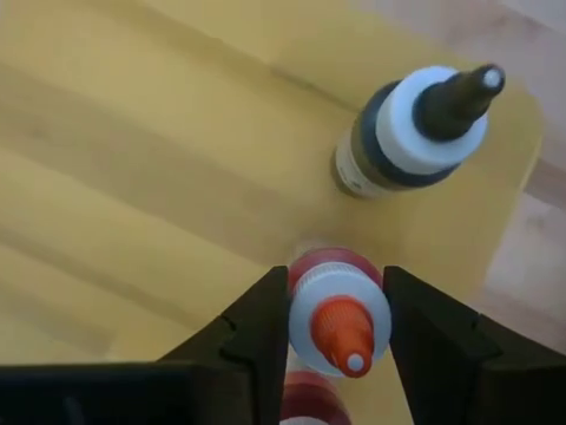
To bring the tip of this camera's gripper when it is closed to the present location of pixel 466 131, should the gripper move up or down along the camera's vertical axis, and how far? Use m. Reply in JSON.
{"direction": "up", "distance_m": 0.039}

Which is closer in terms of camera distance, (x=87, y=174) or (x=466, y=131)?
(x=466, y=131)

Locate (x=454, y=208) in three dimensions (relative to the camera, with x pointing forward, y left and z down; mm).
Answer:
(196, -90, -2)

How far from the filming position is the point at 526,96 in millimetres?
197

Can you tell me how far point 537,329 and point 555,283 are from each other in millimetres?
26

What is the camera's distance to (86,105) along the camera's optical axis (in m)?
0.20

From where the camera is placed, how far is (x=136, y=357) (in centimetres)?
19.5

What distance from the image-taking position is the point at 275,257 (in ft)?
0.64

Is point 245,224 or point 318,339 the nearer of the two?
point 318,339

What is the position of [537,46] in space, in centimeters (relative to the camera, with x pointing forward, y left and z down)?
(19.7, -13.6, -8.9)

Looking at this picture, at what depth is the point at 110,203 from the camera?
19.6 cm

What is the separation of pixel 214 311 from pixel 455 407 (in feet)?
0.48

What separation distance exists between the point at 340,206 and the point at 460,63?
3.89 inches

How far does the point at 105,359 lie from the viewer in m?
0.20

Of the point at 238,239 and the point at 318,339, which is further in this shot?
the point at 238,239

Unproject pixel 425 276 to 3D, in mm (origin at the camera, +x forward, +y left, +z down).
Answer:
(196, -74, 33)

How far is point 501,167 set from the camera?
0.20 metres

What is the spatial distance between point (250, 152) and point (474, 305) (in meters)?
0.14

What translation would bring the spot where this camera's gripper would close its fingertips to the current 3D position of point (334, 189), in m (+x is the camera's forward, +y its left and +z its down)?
(0.088, -0.011, -0.031)

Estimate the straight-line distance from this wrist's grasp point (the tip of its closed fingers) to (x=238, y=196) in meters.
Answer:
0.10

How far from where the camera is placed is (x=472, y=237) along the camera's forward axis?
19.6cm

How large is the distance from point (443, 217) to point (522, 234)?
0.04 metres

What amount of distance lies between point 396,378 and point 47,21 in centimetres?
25.4

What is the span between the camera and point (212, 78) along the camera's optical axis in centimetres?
19.7

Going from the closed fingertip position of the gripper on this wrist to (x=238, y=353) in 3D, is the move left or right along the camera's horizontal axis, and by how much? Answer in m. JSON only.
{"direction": "left", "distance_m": 0.022}
